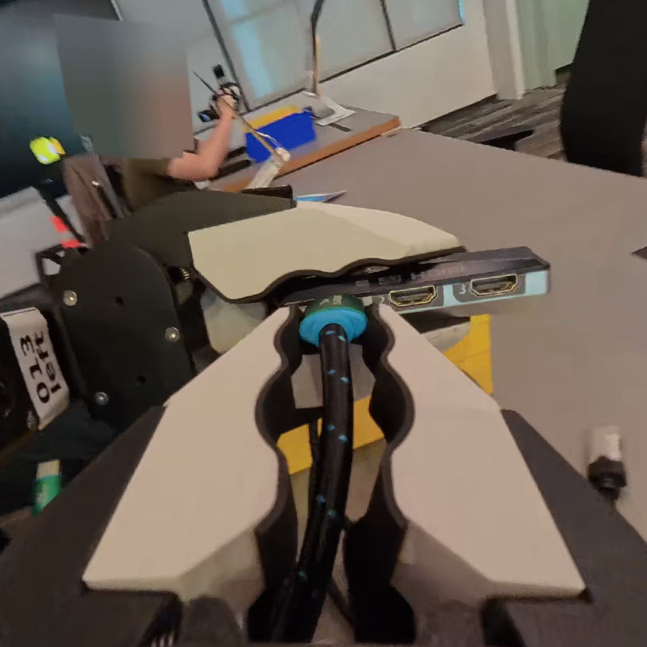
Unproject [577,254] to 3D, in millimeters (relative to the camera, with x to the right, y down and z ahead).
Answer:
(302, -78, 570)

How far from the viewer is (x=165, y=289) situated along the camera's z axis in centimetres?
17.4

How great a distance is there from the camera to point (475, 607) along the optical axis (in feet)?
0.195

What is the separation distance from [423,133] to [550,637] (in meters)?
1.620

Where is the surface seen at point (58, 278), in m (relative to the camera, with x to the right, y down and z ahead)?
(-0.099, -0.016, 0.183)

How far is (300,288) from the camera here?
6.75 inches

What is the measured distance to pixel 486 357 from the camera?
0.387m

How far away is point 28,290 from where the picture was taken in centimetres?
467.8

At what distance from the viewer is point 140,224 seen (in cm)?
17.7

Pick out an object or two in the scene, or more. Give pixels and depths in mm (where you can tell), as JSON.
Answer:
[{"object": "black braided HDMI cable", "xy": [330, 453]}, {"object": "black chair", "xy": [636, 46], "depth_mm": 954}, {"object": "yellow block", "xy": [475, 361]}, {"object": "small loose connector", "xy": [608, 459], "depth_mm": 302}, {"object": "switch", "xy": [494, 275], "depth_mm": 154}]

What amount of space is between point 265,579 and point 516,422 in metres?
0.053

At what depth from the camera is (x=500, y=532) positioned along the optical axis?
0.068 m

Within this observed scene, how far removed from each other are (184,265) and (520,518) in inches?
5.55

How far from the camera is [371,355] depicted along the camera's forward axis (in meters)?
0.125
